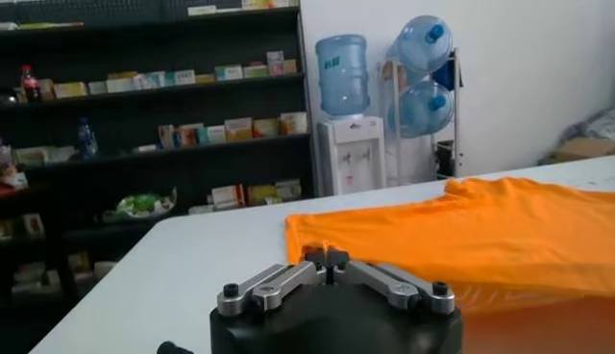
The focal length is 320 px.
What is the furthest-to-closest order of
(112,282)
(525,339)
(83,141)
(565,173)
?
(83,141)
(565,173)
(112,282)
(525,339)

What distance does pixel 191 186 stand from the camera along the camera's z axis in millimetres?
1911

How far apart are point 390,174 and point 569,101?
1368mm

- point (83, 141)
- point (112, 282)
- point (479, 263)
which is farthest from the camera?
point (83, 141)

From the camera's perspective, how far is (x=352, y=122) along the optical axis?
160.0 centimetres

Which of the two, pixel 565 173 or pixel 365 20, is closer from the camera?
pixel 565 173

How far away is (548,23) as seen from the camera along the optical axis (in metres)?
2.013

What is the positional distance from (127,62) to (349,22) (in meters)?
1.276

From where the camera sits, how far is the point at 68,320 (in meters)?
0.363

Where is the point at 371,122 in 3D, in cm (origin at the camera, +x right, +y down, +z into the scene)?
(31.1, -29.2, 161.0)

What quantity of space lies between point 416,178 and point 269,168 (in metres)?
0.985

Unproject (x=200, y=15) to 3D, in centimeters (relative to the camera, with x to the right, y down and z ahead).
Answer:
(-53.0, -78.8, 150.9)

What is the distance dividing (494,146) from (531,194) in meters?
1.839

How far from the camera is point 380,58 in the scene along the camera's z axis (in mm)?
1920

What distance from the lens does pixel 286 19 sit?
5.428 ft

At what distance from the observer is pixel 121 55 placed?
1714 millimetres

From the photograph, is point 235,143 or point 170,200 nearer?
point 235,143

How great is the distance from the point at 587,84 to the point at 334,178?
1952 millimetres

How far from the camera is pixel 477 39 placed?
6.484ft

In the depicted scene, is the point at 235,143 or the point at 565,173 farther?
the point at 235,143

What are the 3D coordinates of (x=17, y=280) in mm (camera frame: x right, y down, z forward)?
(-1760, 602, 1882)

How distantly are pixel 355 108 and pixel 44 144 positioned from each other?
1.768 meters

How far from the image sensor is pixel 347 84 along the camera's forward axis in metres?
1.621
